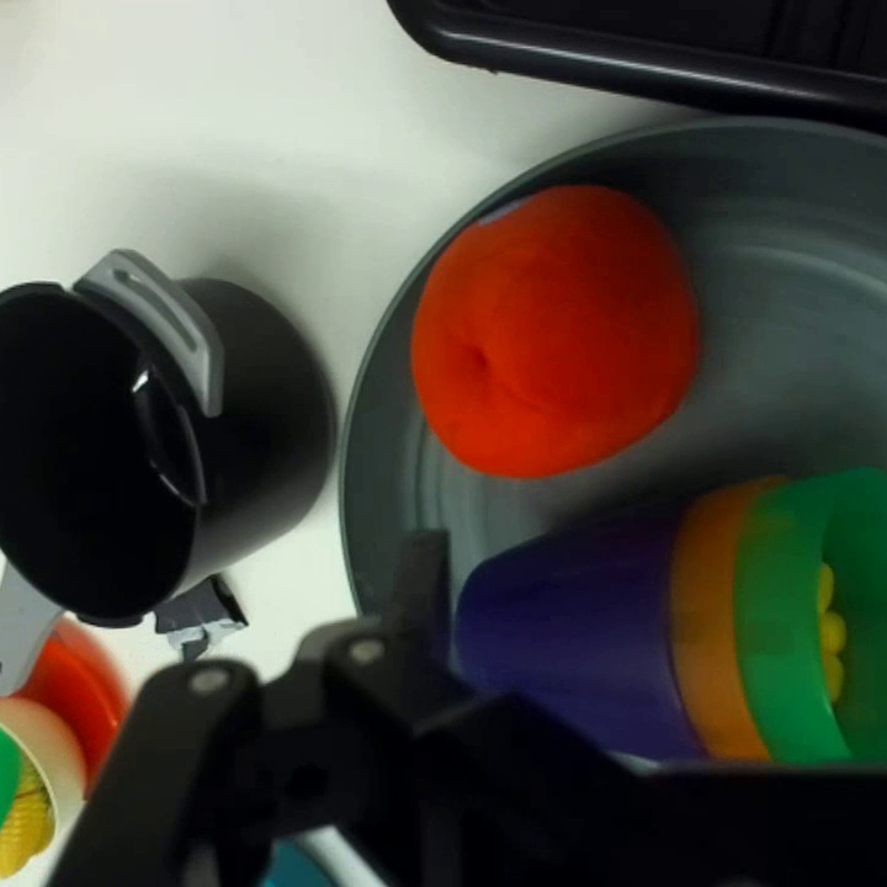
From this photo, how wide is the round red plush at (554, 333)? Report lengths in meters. roughly 0.078 meters
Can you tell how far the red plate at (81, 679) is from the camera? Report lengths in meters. 0.446 meters.
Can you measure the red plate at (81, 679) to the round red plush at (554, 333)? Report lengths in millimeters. It's about 351 millimeters.
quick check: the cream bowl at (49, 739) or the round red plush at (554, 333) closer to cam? Going with the round red plush.
